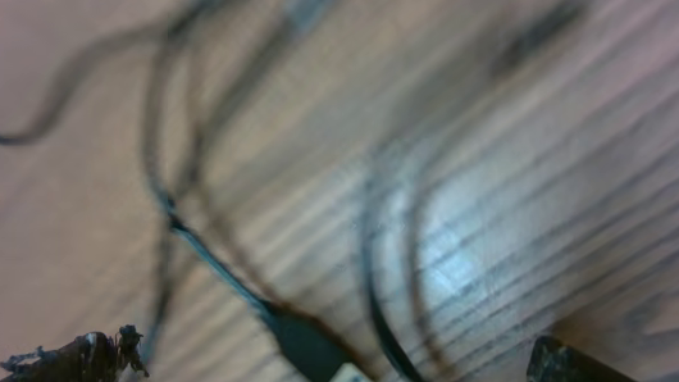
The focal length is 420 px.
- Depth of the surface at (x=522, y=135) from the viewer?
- 13.8 cm
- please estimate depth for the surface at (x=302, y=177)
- 16.5 cm
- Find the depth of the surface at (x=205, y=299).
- 17.4 cm
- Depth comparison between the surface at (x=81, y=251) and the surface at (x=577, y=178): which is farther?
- the surface at (x=81, y=251)
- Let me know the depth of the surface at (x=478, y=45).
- 14.7 cm
